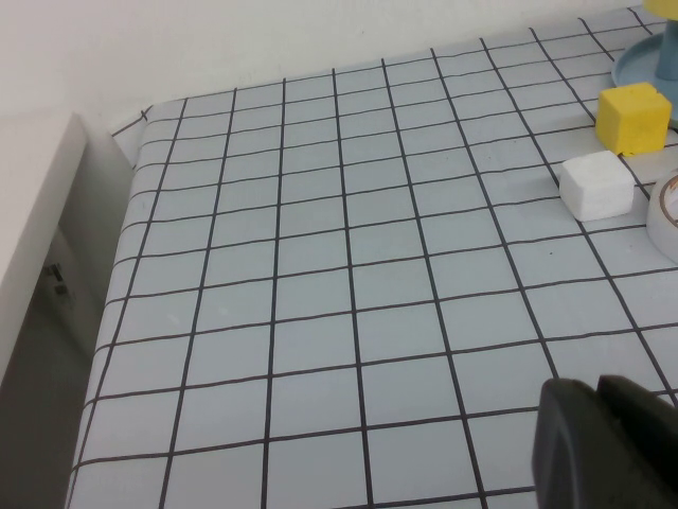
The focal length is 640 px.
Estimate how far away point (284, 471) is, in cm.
28.4
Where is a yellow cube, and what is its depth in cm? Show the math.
Position in the image: (632, 118)
Endpoints: (634, 84), (634, 154)
Span in pixels = 154 - 84 = 70 px
Physical span: about 4.8 cm
Depth = focal length * physical span / span in pixels = 640 * 4.8 / 70 = 43.9 cm
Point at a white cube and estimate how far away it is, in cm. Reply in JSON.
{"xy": [595, 186], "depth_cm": 38.3}
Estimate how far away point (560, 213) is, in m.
0.402
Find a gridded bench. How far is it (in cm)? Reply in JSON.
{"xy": [319, 298], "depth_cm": 36.9}
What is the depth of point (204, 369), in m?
0.338
